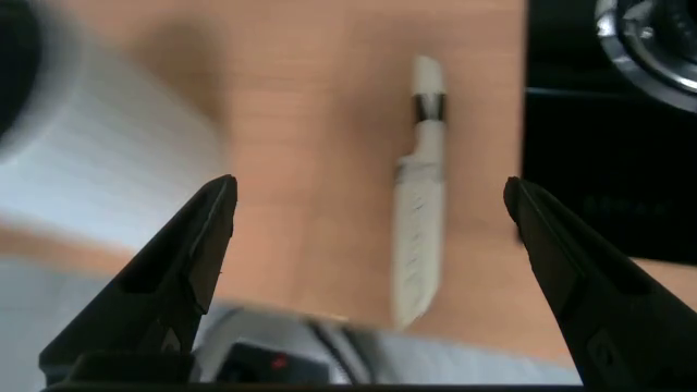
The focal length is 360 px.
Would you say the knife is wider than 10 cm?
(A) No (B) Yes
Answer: (A)
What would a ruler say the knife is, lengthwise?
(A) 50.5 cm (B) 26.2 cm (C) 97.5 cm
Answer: (B)
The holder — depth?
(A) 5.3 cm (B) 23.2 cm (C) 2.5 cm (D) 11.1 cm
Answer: (B)
